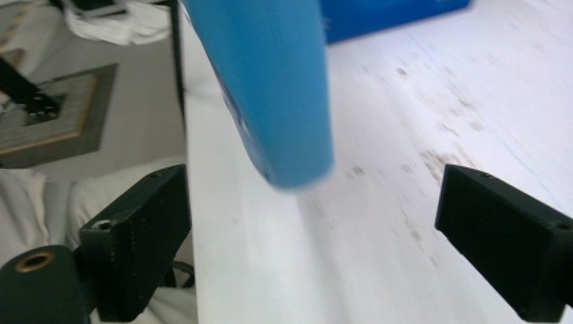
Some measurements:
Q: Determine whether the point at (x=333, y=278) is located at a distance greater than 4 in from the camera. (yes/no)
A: yes
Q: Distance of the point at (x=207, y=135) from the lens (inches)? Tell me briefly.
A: The camera is separated from the point at (x=207, y=135) by 12.9 in.
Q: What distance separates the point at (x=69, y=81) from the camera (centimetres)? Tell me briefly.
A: The camera sees the point at (x=69, y=81) at a depth of 136.1 cm.
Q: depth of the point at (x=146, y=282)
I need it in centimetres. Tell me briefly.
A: Relative to the camera, the point at (x=146, y=282) sits at a depth of 7.4 cm.
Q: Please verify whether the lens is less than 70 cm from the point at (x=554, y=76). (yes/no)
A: yes
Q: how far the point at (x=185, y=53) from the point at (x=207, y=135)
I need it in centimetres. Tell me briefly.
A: The distance separating the point at (x=185, y=53) and the point at (x=207, y=135) is roughly 16.5 cm.
